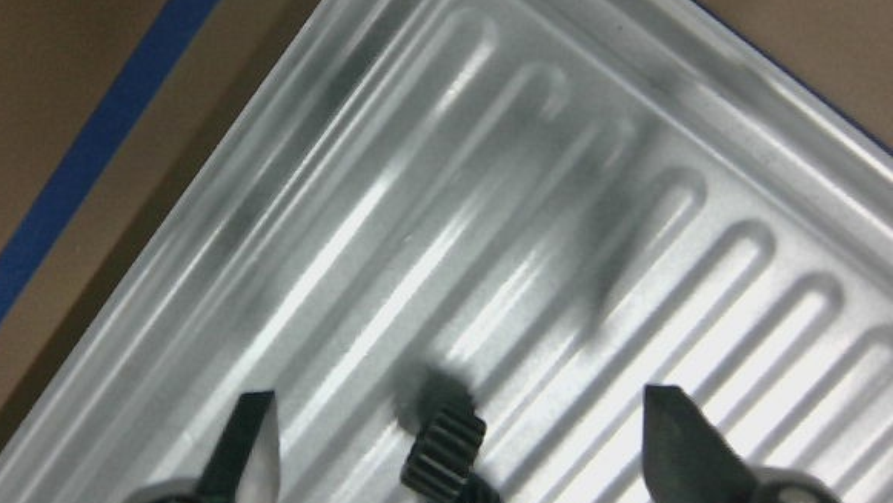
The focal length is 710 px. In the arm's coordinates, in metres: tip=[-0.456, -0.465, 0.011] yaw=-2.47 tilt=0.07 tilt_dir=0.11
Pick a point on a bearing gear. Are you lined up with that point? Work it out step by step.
Bearing gear: pixel (443, 453)
Where the gripper would land: (456, 398)
Offset right in the image ≈ -0.004 m
Offset up in the image ≈ -0.010 m
Image right, in the arm's axes = (cos(yaw), sin(yaw)) = (cos(-2.47), sin(-2.47)) = (-0.783, -0.622)
Image up, in the arm's axes = (-sin(yaw), cos(yaw)) = (0.622, -0.783)
Move = offset right × image right + offset up × image up = -0.004 × (-0.783, -0.622) + (-0.010) × (0.622, -0.783) = (-0.003, 0.010) m
Target = tip + move = (-0.456, -0.465) + (-0.003, 0.010) = (-0.459, -0.455) m
Length of the move = √((-0.003)² + 0.010²) = 0.010 m
Lined up (within 0.02 m)? 0.010 < 0.02, so yes
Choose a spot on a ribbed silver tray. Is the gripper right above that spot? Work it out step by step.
Ribbed silver tray: pixel (495, 94)
Where the gripper would land: (456, 398)
Offset right in the image ≈ 0.010 m
Offset up in the image ≈ 0.071 m
Image right, in the arm's axes = (cos(yaw), sin(yaw)) = (cos(-2.47), sin(-2.47)) = (-0.783, -0.622)
Image up, in the arm's axes = (-sin(yaw), cos(yaw)) = (0.622, -0.783)
Move = offset right × image right + offset up × image up = 0.010 × (-0.783, -0.622) + 0.071 × (0.622, -0.783) = (0.036, -0.062) m
Target = tip + move = (-0.456, -0.465) + (0.036, -0.062) = (-0.420, -0.527) m
Length of the move = √(0.036² + (-0.062)²) = 0.072 m
Lined up (within 0.02 m)? 0.072 ≥ 0.02, so no
